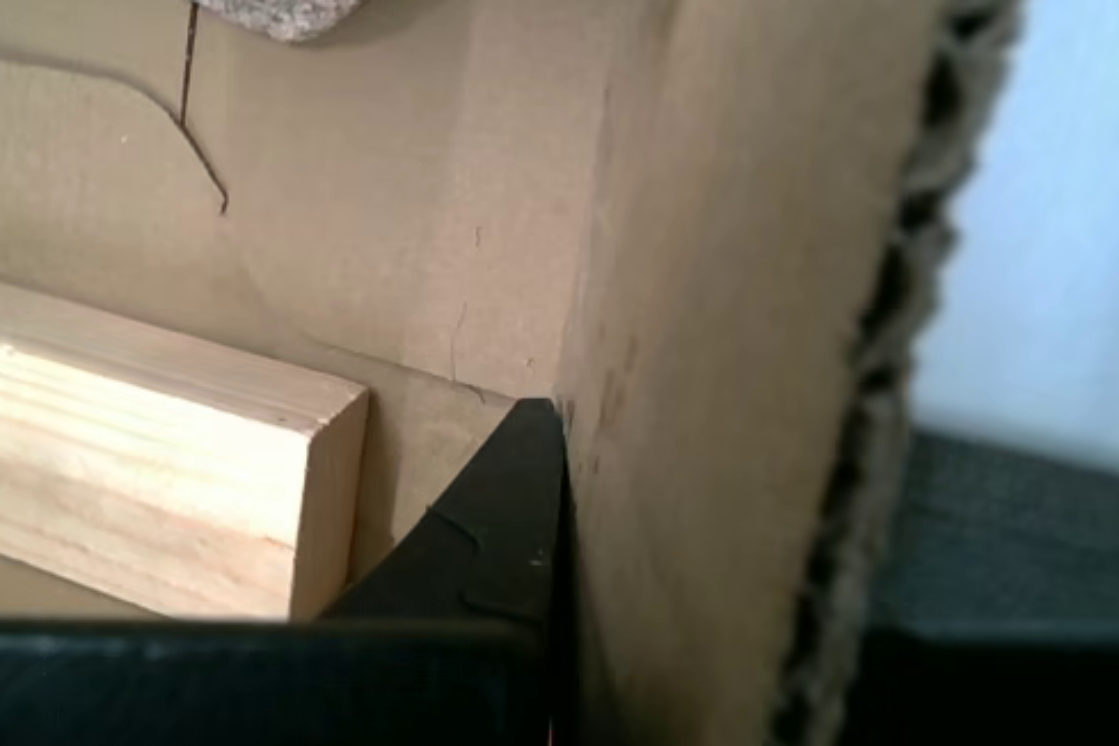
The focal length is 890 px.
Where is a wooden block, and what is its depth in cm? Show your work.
Location: (165, 467)
Edge pixels: (75, 580), (148, 325)
Size in the image = sqrt((148 - 75)^2 + (580 - 325)^2) = 265 px
Real size ≈ 6.7 cm
Depth = focal length * real size / size in the image = 890 * 6.7 / 265 = 22.5 cm
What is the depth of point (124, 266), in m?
0.241
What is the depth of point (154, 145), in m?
0.232
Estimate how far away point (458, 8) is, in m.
0.205
